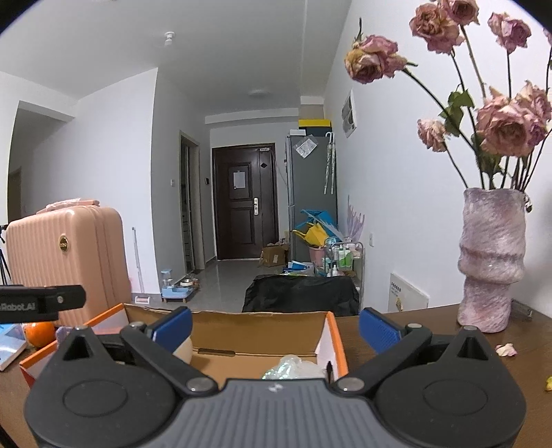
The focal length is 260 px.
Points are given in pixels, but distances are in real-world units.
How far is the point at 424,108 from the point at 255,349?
40.66 inches

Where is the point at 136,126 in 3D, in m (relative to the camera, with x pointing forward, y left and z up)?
(2.281, 1.542, 1.346)

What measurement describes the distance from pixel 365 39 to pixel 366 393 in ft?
1.021

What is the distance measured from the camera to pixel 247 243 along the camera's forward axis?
4710 millimetres

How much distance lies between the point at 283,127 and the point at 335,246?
3.244 metres

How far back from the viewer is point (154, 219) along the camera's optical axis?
8.243 feet

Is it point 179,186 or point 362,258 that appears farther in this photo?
point 179,186

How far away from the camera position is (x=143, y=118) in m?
2.266

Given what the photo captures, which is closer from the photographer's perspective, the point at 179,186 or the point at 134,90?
the point at 134,90

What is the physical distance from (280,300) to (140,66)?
2908 millimetres

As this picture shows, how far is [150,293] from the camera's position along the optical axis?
2.605 m

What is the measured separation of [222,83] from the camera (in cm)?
289.9

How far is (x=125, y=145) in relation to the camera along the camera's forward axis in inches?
91.07

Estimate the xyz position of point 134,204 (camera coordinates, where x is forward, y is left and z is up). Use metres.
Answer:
(2.427, 1.533, 0.475)

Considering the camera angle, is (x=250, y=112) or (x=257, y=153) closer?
(x=250, y=112)

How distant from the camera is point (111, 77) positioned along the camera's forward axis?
6.719 feet

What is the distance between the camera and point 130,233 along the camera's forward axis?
8.136 ft
